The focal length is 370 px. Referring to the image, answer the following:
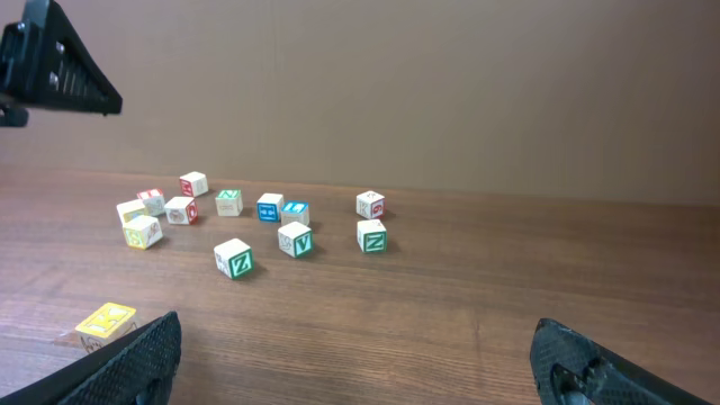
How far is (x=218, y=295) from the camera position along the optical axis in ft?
1.270

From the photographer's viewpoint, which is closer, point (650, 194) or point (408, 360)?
point (408, 360)

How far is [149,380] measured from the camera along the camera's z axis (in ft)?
0.266

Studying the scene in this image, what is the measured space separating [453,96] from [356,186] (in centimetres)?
22.0

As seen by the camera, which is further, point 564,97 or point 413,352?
point 564,97

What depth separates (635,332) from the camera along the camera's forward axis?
0.344m

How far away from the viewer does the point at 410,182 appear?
0.633 metres

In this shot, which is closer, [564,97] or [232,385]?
[232,385]

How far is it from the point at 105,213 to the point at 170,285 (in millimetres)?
245

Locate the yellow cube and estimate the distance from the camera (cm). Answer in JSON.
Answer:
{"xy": [106, 321], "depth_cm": 27.6}

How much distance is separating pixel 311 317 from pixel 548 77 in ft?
1.549

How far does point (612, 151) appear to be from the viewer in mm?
564

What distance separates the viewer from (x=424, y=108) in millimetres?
573

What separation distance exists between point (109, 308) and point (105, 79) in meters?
0.176

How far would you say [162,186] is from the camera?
0.645m

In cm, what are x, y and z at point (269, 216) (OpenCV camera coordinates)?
(-12.5, 2.1, 52.8)

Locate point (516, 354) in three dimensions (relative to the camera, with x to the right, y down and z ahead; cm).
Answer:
(14.1, 13.5, 31.9)

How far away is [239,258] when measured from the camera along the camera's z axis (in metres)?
0.407
